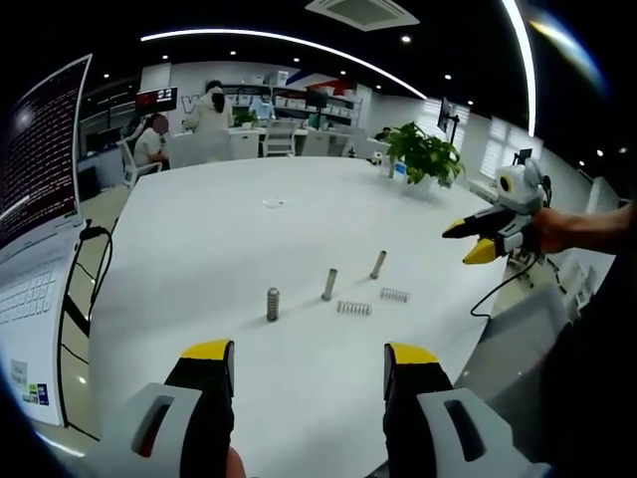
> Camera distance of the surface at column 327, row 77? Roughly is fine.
Roughly 16 feet
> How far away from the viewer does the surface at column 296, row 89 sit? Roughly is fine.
Roughly 15 feet
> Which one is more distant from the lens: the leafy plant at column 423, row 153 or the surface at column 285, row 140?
The surface at column 285, row 140
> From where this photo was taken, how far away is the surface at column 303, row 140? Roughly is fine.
Roughly 10 feet
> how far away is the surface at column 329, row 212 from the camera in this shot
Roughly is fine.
Roughly 2 feet
